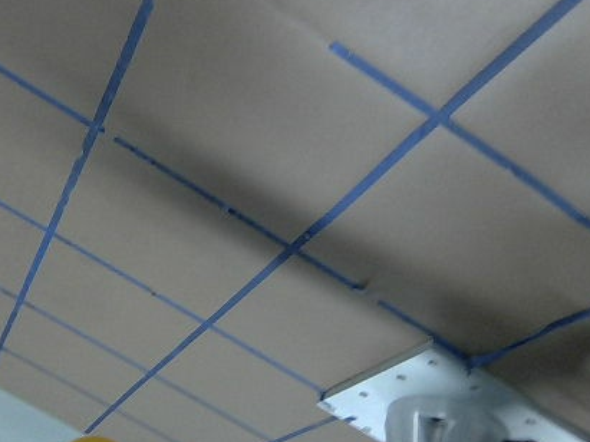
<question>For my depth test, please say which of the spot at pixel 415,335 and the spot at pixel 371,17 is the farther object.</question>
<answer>the spot at pixel 415,335</answer>
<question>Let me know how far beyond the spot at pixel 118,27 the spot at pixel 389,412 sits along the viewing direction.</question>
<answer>0.31 metres</answer>
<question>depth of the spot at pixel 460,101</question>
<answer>0.52 metres</answer>
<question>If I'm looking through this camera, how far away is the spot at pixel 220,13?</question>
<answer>0.52 metres</answer>
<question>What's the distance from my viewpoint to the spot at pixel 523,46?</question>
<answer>0.47 metres</answer>
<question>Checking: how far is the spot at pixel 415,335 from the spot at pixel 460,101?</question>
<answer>0.33 metres</answer>
